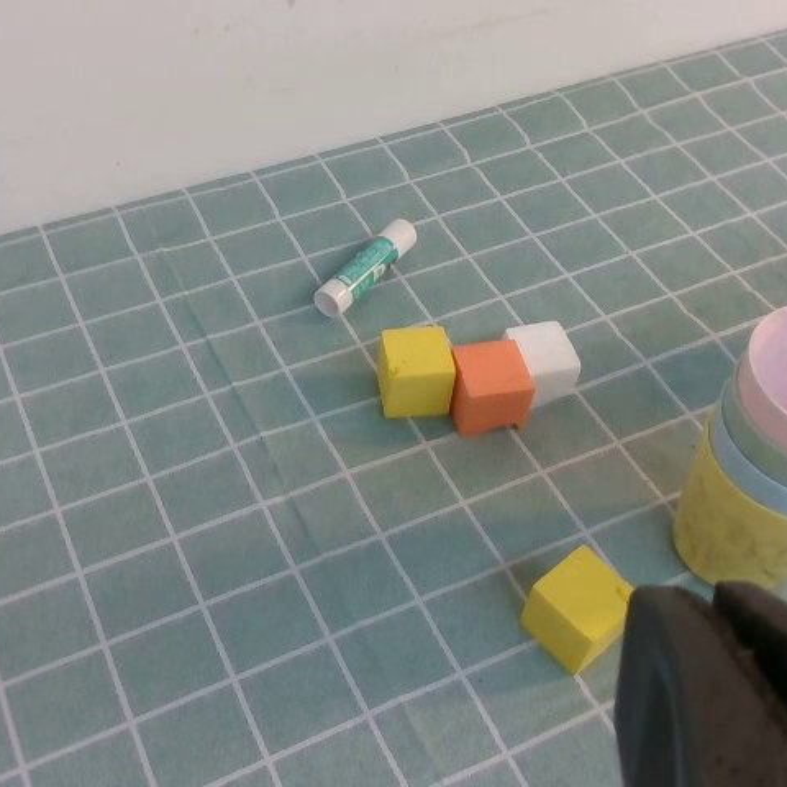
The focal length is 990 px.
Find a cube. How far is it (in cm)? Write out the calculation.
Location: (548, 353)
Edge pixels: (533, 326), (562, 397)
Span in pixels = sqrt((562 - 533)^2 + (397 - 326)^2) = 77 px
Real span ≈ 4.2 cm
Distance from the camera = focal length * real span / span in pixels = 990 * 4.2 / 77 = 54.0 cm
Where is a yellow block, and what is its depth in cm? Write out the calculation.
Location: (574, 614)
Edge pixels: (541, 644), (615, 574)
Span in pixels = sqrt((615 - 541)^2 + (644 - 574)^2) = 102 px
Real span ≈ 4.6 cm
Distance from the camera = focal length * real span / span in pixels = 990 * 4.6 / 102 = 44.6 cm
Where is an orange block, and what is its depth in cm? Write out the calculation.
Location: (494, 389)
Edge pixels: (483, 343), (497, 426)
Span in pixels = sqrt((497 - 483)^2 + (426 - 343)^2) = 84 px
Real span ≈ 4.4 cm
Distance from the camera = focal length * real span / span in pixels = 990 * 4.4 / 84 = 51.9 cm
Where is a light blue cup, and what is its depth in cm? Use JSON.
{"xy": [753, 482], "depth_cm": 41.1}
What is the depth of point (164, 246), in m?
0.616
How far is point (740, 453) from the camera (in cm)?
41.1
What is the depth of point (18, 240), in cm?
61.5
